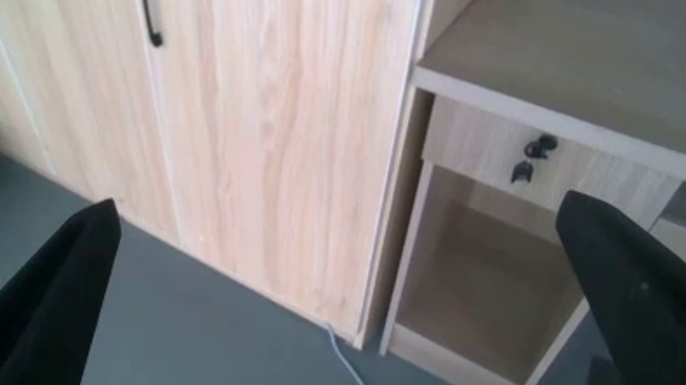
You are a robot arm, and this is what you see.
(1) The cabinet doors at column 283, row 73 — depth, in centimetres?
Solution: 68.6 centimetres.
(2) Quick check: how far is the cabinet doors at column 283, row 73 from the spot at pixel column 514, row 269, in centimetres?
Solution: 55.9 centimetres.
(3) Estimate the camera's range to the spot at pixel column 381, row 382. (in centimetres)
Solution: 94.5 centimetres.
